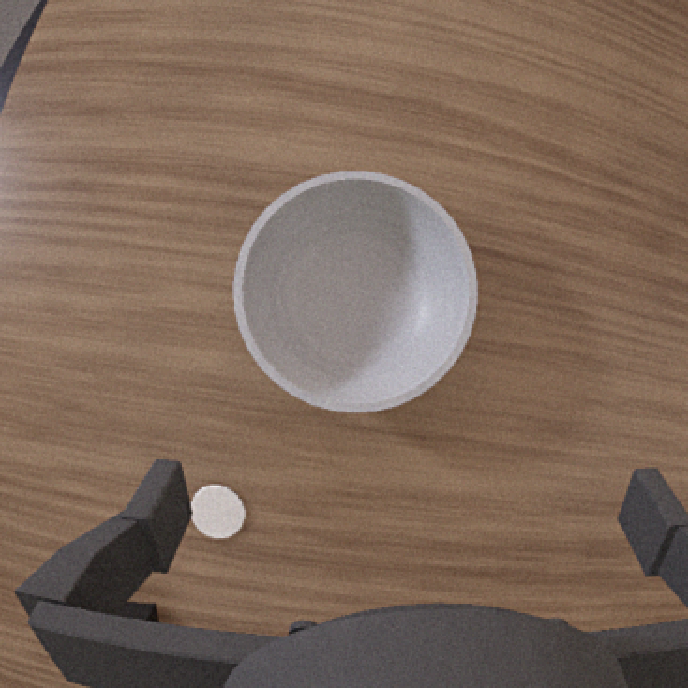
Q1. Depth to the bowl at (355, 291), please.
A1. The z-distance from the camera to the bowl at (355, 291) is 20.0 cm.

Q2. Depth to pixel (289, 209), please.
A2. The z-distance from the camera to pixel (289, 209) is 18.0 cm.

Q3. Depth to the coin at (218, 510), please.
A3. The z-distance from the camera to the coin at (218, 510) is 19.6 cm.

Q4. Depth to pixel (381, 139), please.
A4. The z-distance from the camera to pixel (381, 139) is 20.6 cm.

Q5. Depth to pixel (242, 321), please.
A5. The z-distance from the camera to pixel (242, 321) is 17.2 cm.

Q6. Depth to pixel (488, 514), please.
A6. The z-distance from the camera to pixel (488, 514) is 20.4 cm.

Q7. Estimate the camera's range to pixel (177, 259).
A7. From the lens, pixel (177, 259) is about 20.0 cm away.

